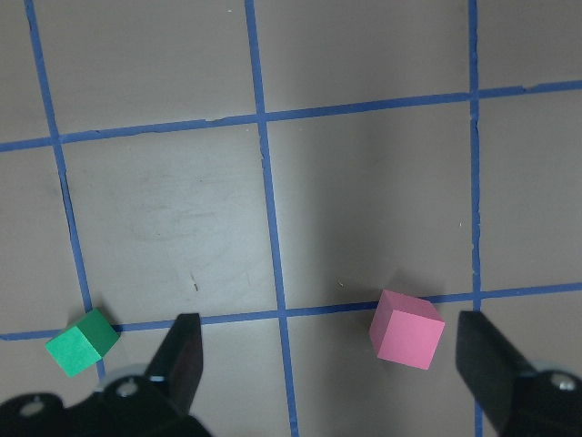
Q: If the picture were mirrored vertically, on which side of the pink cube at (406, 327) would the green cube at (84, 343) show up, right or left?
A: left
Q: Which one, the pink cube at (406, 327) or the green cube at (84, 343), is not the rightmost of the two?
A: the green cube
